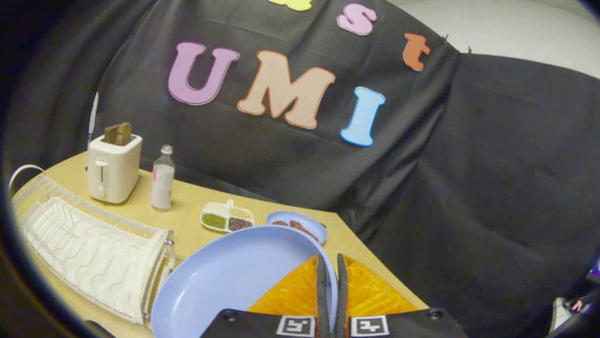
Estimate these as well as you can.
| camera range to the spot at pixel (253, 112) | 85.6 cm |
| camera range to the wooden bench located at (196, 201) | 64.2 cm |
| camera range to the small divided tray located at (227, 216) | 60.6 cm |
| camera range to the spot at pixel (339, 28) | 82.2 cm |
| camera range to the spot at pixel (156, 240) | 31.0 cm |
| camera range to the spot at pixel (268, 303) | 8.1 cm |
